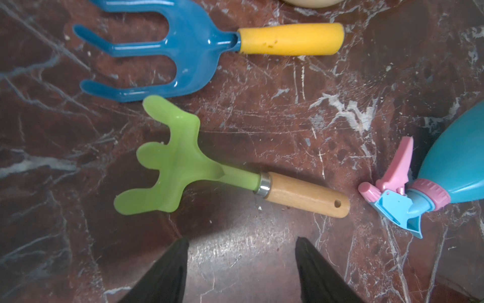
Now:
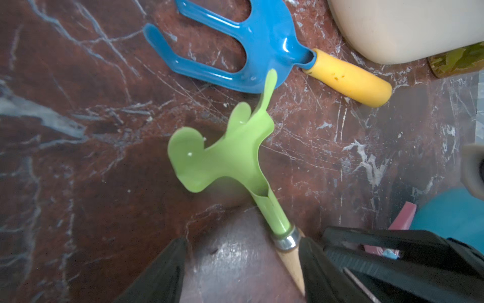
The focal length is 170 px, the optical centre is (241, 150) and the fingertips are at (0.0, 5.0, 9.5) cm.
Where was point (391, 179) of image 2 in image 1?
[387, 118]
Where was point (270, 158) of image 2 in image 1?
[227, 140]
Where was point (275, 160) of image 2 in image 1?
[233, 140]
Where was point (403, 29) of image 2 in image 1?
out of view
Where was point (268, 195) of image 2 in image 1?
[226, 173]
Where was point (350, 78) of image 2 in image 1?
[286, 39]
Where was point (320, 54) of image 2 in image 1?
[243, 32]
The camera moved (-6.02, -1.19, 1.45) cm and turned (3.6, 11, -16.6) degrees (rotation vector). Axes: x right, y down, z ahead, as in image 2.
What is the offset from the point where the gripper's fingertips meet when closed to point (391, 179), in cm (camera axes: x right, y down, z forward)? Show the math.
Match in image 1: (387, 118)
Lens distortion: small
With the camera's turn undone = (387, 118) rotated by (-3.6, -11, 16.6) degrees = (339, 165)
Disparity in x = 339 - 391 = -52 px
Pixels from centre = 339 - 241 = 98 px
Depth = (focal length * move right - pixels from centre * move ahead) / disparity = (170 * (-6.02) - 98 * 1.45) / (-52) = (-1023.4 - 142.1) / (-52) = -1165.5 / (-52) = 22.4 cm
Right of the camera ~ 19.9 cm
Down from the camera ~ 3.6 cm
Offset = (right, down, depth) - fingertips = (19.9, 3.6, 22.4) - (0.0, 5.0, 9.5) = (19.9, -1.4, 12.9) cm
Between the fingers? no
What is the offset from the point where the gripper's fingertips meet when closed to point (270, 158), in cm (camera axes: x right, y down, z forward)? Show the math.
Match in image 1: (227, 140)
Lens distortion: small
With the camera's turn undone = (227, 140) rotated by (-3.6, -11, 16.6) degrees = (196, 142)
Disparity in x = 196 - 270 = -74 px
Pixels from centre = 196 - 241 = -45 px
Depth = (focal length * move right - pixels from centre * move ahead) / disparity = (170 * (-6.02) - (-45) * 1.45) / (-74) = (-1023.4 - (-65.25)) / (-74) = -958.15 / (-74) = 12.9 cm
Right of the camera = (x - centre x) * depth / focal length = (270 - 241) * 12.9 / 170 = 2.2 cm
Down from the camera = (y - centre y) * depth / focal length = (158 - 150) * 12.9 / 170 = 0.6 cm
Offset = (right, down, depth) - fingertips = (2.2, 0.6, 12.9) - (0.0, 5.0, 9.5) = (2.2, -4.4, 3.4) cm
Between the fingers? no
